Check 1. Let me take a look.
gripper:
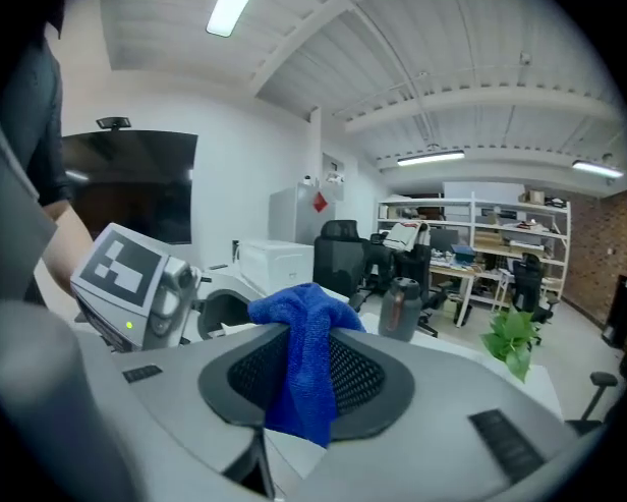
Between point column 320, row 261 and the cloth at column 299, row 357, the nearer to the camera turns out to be the cloth at column 299, row 357.
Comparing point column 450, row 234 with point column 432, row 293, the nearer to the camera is point column 432, row 293.
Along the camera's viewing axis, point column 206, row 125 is 1.1 m out.
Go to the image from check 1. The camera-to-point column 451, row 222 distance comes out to 2.2 m.
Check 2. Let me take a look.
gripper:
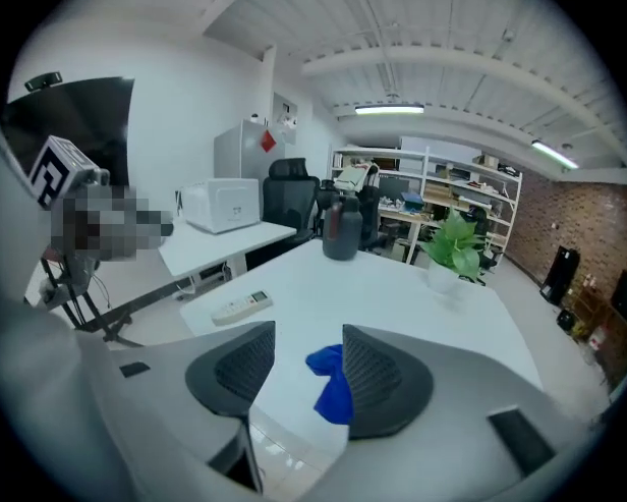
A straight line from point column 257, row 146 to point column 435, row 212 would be 3.6 m long.
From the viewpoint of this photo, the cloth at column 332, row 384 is 0.2 m away.
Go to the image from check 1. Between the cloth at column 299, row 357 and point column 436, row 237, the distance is 3.0 m.
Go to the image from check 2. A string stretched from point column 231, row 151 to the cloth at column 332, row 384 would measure 1.6 m.
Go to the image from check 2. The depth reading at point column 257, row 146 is 1.1 m.
